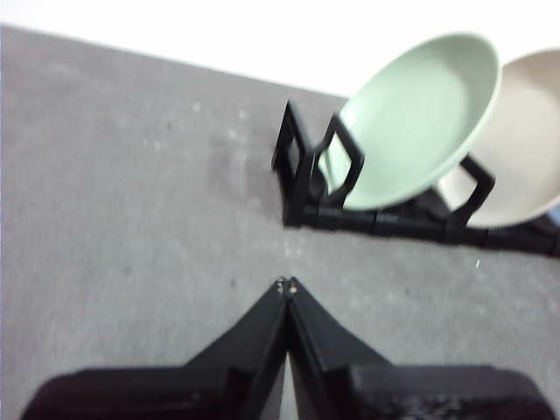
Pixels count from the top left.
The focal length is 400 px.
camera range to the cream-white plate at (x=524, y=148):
41.2 centimetres
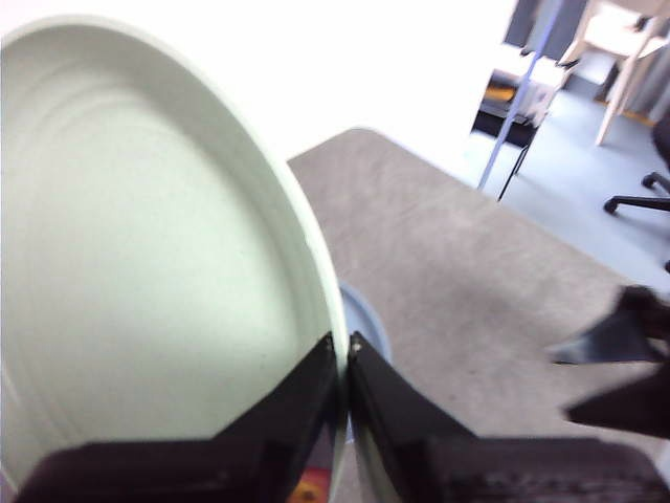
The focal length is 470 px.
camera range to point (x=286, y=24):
73.5 centimetres
